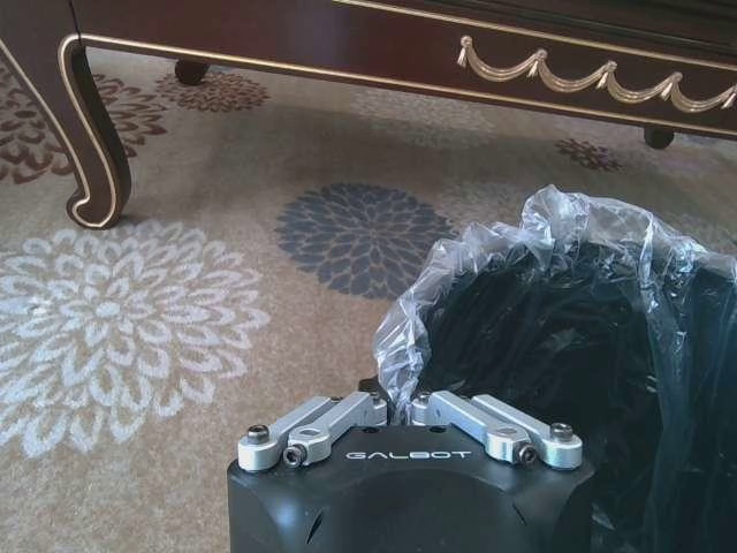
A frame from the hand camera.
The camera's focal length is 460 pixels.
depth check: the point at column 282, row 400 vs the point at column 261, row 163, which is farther point at column 261, row 163
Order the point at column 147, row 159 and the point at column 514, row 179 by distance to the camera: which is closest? point at column 147, row 159
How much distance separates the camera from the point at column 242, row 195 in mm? 928
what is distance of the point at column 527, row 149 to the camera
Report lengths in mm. 1355
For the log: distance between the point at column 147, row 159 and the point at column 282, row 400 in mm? 663
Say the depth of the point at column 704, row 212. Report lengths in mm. 1235
